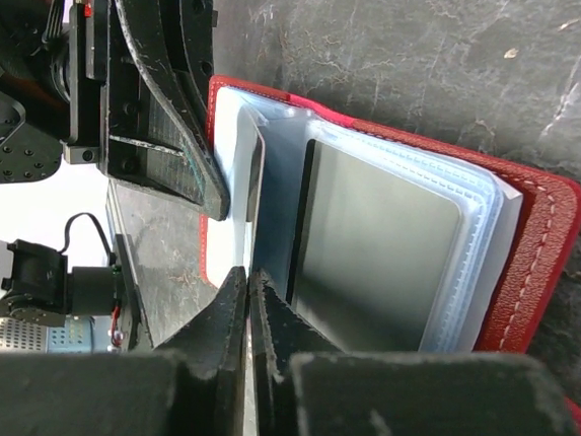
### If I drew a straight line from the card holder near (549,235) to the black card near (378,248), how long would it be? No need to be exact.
40 mm

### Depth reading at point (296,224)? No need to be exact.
154 mm

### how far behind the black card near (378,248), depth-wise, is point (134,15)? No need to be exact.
82 mm

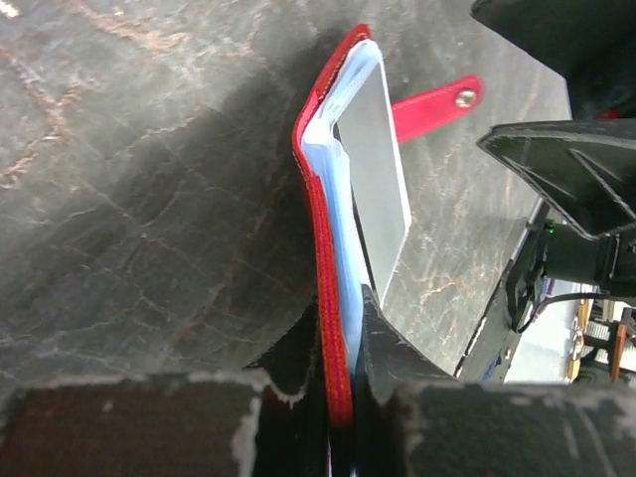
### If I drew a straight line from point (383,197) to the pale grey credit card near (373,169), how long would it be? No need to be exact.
17 mm

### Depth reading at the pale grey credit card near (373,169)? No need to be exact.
165 mm

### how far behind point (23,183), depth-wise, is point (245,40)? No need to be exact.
39 mm

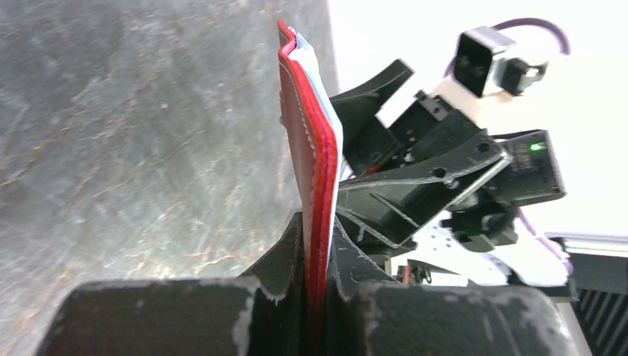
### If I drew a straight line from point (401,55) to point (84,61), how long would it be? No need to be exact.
569 mm

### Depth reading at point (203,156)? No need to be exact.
262 mm

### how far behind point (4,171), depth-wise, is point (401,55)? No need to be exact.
488 mm

